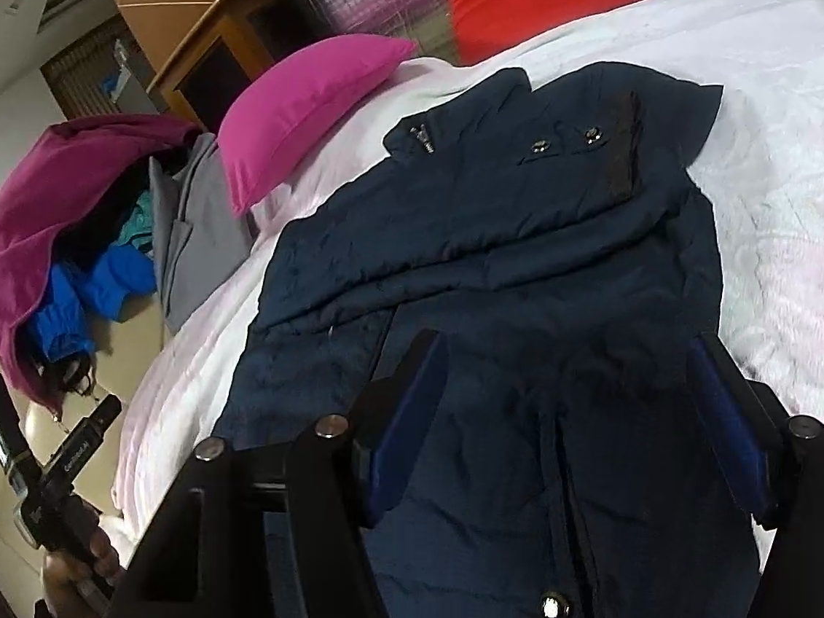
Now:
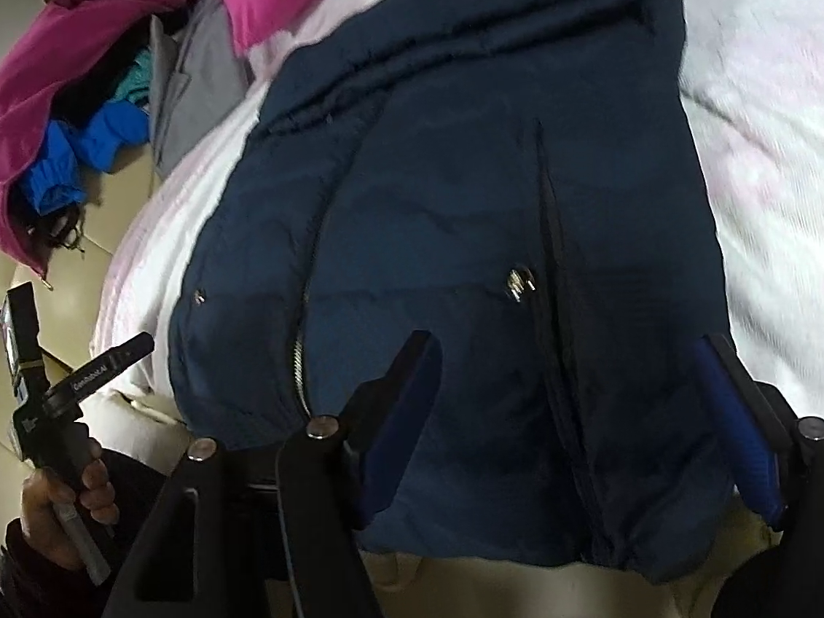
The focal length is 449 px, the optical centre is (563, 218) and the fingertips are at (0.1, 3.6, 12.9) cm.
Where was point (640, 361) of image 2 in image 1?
out of view
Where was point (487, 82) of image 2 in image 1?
[494, 335]
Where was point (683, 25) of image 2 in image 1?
[716, 256]
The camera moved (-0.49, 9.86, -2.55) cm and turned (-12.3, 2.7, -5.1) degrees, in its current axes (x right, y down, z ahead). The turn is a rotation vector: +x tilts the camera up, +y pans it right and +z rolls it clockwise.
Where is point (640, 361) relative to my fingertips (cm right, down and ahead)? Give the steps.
Match in image 1: out of view, so can't triangulate
Depth by eye ≈ 15.9 cm
Right of the camera ≈ 2.9 cm
Down from the camera ≈ 5.3 cm
From the fingertips = (right, down, depth) − fingertips = (2.9, 5.3, 15.9) − (0.1, 3.6, 12.9) = (2.8, 1.7, 3.0) cm
Is that point where the fingertips would close? no
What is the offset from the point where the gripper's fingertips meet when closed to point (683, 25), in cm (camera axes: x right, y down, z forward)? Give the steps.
Match in image 1: (716, 256)
Lens distortion: too large to triangulate
Depth by eye ≈ 25.8 cm
Right of the camera ≈ 7.5 cm
Down from the camera ≈ -12.1 cm
From the fingertips = (right, down, depth) − fingertips = (7.5, -12.1, 25.8) − (0.1, 3.6, 12.9) = (7.4, -15.7, 12.9) cm
Is that point where the fingertips would close? no
